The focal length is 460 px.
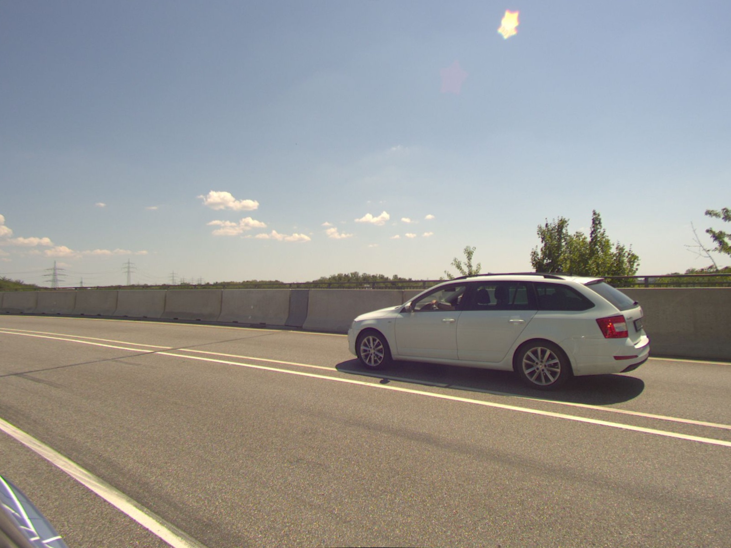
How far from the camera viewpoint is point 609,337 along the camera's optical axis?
205 inches

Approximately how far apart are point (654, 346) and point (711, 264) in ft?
26.4

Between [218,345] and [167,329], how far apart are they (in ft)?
17.8

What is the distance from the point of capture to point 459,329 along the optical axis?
6350mm

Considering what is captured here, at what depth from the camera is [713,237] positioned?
12.1 metres

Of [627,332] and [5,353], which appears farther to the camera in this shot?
[5,353]

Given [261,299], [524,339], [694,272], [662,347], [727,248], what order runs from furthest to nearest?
[261,299] > [727,248] > [694,272] > [524,339] > [662,347]

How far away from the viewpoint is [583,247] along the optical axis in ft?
42.9

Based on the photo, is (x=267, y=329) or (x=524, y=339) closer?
(x=524, y=339)

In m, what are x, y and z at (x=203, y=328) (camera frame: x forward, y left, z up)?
(15.11, 5.31, -1.72)

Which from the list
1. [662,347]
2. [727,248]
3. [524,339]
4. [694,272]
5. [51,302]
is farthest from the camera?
[51,302]

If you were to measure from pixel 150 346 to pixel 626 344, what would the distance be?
1003 centimetres

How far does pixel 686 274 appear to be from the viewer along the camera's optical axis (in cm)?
1007

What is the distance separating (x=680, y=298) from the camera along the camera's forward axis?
4973mm

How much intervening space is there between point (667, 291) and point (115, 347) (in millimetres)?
11217

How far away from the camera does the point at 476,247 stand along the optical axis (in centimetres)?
1660

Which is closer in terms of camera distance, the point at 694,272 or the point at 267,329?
the point at 694,272

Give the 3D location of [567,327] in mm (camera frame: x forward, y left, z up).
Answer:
(5453, -2447, -629)

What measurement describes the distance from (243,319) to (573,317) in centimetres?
1196

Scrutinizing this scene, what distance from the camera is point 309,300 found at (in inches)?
540

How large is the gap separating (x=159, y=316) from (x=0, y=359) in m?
8.69

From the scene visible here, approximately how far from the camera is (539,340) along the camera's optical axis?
568 centimetres

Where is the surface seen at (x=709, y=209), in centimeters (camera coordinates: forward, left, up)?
(1149, -886, 160)
